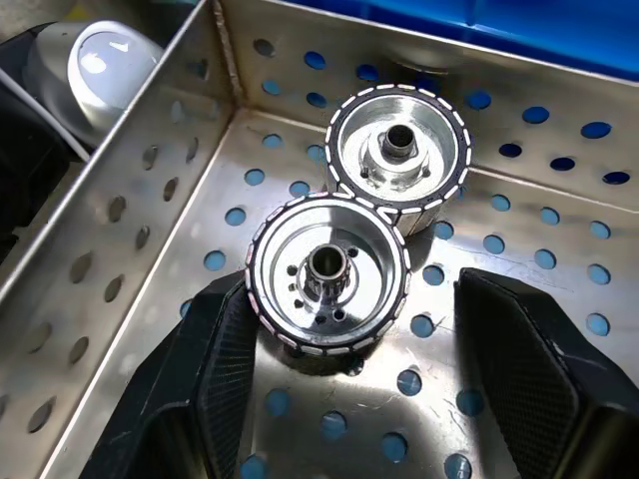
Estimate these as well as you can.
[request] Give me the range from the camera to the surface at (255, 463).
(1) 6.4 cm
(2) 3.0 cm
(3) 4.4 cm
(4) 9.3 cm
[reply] 4
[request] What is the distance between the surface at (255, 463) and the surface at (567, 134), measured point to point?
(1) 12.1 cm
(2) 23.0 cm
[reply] 1
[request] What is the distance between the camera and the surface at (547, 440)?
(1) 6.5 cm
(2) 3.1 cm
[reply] 1
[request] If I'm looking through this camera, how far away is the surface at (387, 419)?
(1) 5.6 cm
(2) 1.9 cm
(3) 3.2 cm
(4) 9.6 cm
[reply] 4
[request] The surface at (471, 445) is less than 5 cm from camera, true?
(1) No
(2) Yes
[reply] 1
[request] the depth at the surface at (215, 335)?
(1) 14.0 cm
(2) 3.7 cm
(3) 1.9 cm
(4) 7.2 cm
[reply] 4
